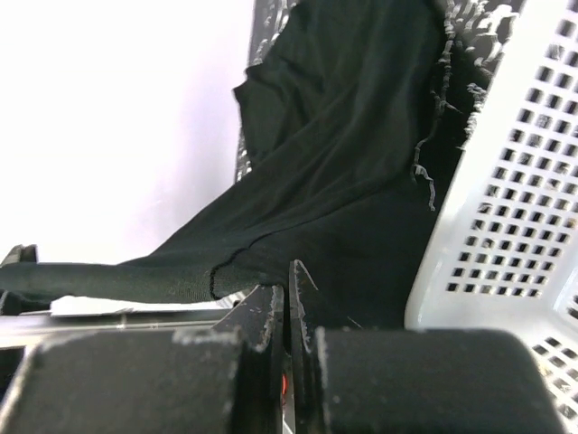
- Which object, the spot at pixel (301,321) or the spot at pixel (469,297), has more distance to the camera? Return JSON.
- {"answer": "spot at pixel (469,297)"}
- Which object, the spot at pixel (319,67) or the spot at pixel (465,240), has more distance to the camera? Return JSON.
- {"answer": "spot at pixel (319,67)"}
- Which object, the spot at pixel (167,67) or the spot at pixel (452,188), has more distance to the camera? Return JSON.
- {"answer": "spot at pixel (167,67)"}
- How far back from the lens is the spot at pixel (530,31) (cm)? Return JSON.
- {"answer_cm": 16.8}
